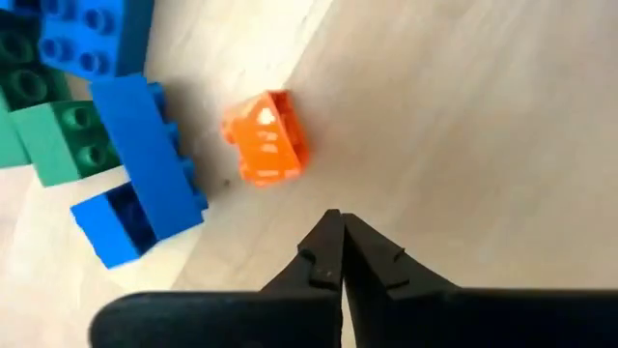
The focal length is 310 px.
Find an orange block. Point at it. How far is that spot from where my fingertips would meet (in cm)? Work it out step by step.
Where the fingertips would meet: pixel (340, 231), depth: about 11.0 cm
Orange block: pixel (266, 135), depth: about 12.2 cm
Ahead = object depth - fingertip depth = 12.2 - 11.0 = 1.2 cm
Right of the fingertips: about -2.8 cm
Down from the fingertips: about -3.5 cm
Straight-line distance = sqrt(ahead^2 + right^2 + down^2) = sqrt(1.2^2 + (-2.8)^2 + (-3.5)^2) = 4.6 cm
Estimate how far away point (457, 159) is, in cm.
13.4
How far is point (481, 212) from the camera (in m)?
0.139
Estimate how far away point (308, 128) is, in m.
0.138
